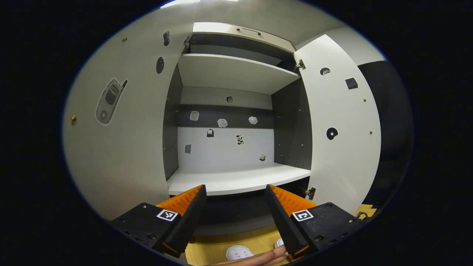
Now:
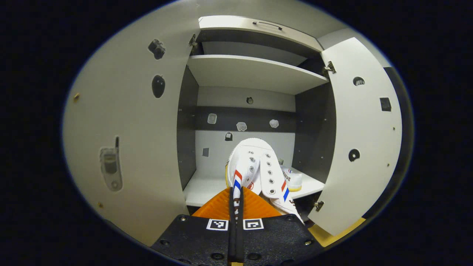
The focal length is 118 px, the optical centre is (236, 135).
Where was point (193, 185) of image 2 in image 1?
[176, 178]
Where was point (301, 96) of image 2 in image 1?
[276, 95]
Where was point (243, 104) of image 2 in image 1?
[223, 103]
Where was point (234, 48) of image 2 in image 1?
[217, 52]
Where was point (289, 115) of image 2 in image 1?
[267, 112]
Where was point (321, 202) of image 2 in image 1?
[312, 189]
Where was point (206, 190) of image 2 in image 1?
[189, 182]
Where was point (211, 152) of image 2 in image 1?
[193, 149]
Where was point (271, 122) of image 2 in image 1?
[250, 118]
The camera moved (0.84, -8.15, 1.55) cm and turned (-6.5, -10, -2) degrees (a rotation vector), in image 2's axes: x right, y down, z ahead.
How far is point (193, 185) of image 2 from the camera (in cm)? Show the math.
Same point in image 1: (176, 178)
Lens distortion: too large to triangulate
Estimated depth ≈ 34.9 cm
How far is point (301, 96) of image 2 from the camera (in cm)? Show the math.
Same point in image 1: (276, 95)
Lens distortion: too large to triangulate
Estimated depth ≈ 46.4 cm
